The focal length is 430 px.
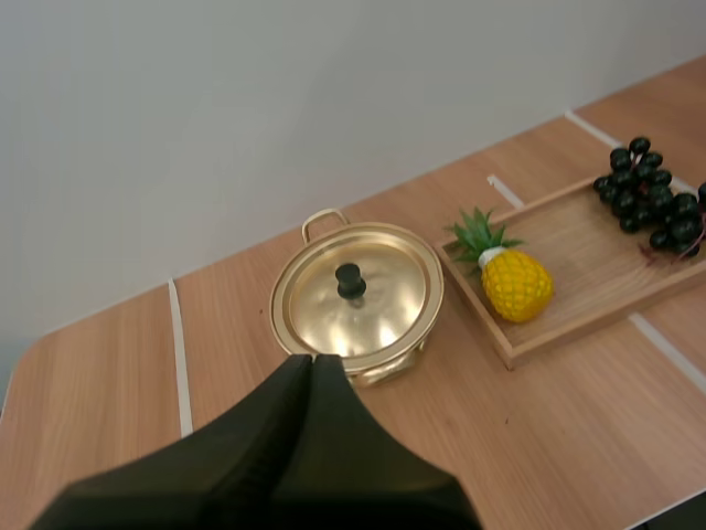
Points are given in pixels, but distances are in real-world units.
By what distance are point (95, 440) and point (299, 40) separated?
0.467 meters

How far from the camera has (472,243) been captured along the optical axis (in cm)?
43.4

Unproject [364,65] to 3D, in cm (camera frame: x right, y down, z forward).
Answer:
(0.7, -21.6, 47.8)

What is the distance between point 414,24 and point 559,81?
0.817ft

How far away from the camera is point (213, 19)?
0.394 metres

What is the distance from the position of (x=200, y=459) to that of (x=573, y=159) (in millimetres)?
609

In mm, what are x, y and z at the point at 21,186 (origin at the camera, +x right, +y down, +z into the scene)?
(-341, -74, 430)

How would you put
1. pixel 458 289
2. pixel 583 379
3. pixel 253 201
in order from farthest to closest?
pixel 253 201
pixel 458 289
pixel 583 379

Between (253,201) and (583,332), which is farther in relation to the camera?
(253,201)

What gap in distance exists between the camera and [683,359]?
373 mm

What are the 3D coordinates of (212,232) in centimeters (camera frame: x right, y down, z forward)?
(-18.9, -3.5, 55.5)

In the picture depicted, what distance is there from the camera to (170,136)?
45.2 cm

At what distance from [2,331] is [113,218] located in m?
0.225

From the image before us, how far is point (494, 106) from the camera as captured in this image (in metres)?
0.578

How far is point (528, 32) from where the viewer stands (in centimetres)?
52.3

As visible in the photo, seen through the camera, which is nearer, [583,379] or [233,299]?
[583,379]

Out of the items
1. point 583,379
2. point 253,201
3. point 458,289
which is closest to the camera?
point 583,379

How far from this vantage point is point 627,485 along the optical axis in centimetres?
32.4

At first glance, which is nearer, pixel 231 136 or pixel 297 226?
pixel 231 136

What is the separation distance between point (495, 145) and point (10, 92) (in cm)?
55.8

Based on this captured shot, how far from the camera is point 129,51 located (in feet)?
1.267

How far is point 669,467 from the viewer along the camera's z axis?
0.325m

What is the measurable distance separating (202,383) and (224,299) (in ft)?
0.368
